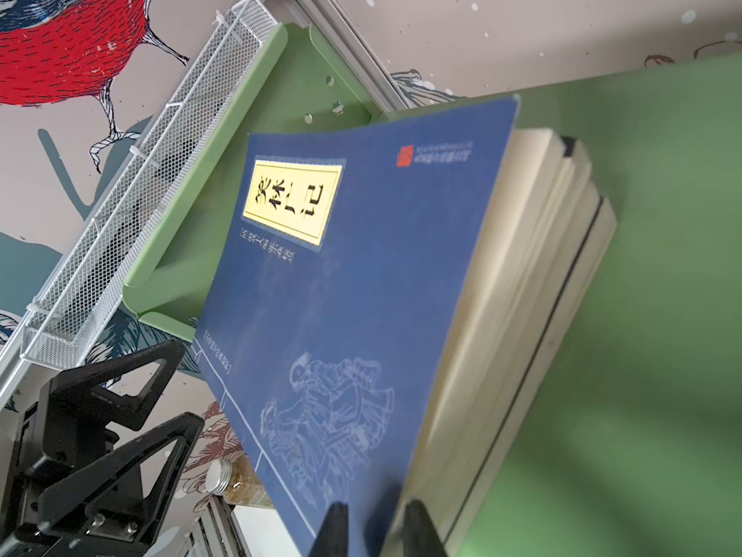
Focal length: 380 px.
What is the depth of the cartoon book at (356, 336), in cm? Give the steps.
True size ≈ 13.1 cm
Edges: (275, 505), (470, 105)
Size in pixels = √((470 - 275)² + (505 - 105)²) = 445 px
Depth = focal length × true size / size in pixels = 380 × 13.1 / 445 = 11.2 cm
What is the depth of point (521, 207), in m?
0.087
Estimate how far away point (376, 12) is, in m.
0.521
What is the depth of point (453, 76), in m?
0.541
